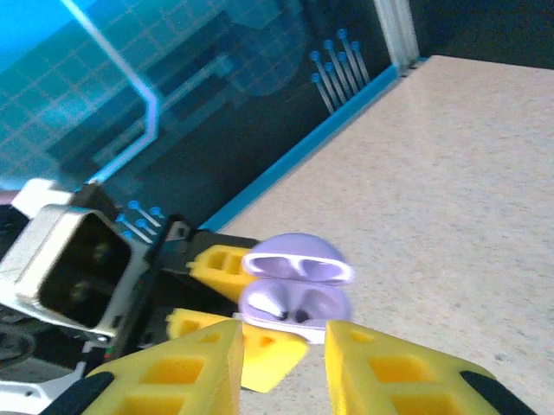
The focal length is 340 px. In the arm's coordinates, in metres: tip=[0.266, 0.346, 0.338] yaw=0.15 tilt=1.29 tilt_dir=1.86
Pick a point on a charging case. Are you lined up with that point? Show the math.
Charging case: at (299, 268)
Going straight down, the gripper lands: below the image
Gap right in the image ≈ -0.007 m
Gap up in the image ≈ 0.046 m
Image right, in the arm's axes = (cos(yaw), sin(yaw)) = (cos(0.15), sin(0.15)) = (0.989, 0.149)
Image up, in the arm's axes = (-sin(yaw), cos(yaw)) = (-0.149, 0.989)
Move = gap right * image right + gap up * image up = -0.007 * (0.989, 0.149) + 0.046 * (-0.149, 0.989) = (-0.014, 0.044) m
Goal = tip + move = (0.266, 0.346) + (-0.014, 0.044) = (0.252, 0.390) m
Length of the move = sqrt((-0.014)^2 + 0.044^2) = 0.046 m
Lined up (within 0.02 m)? 0.046 >= 0.02, so no
